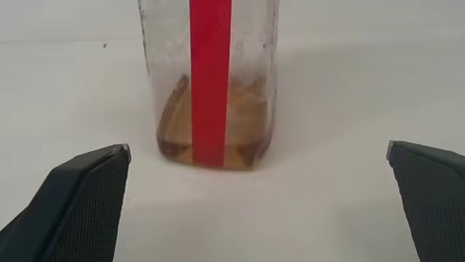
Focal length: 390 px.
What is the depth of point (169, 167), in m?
0.14
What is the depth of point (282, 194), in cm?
13.3
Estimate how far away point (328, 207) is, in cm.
12.6
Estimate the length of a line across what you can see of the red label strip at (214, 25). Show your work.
Real size ≈ 1.2 cm
Edges: (190, 25), (230, 25)
Size in pixels = 230 - 190 = 40 px
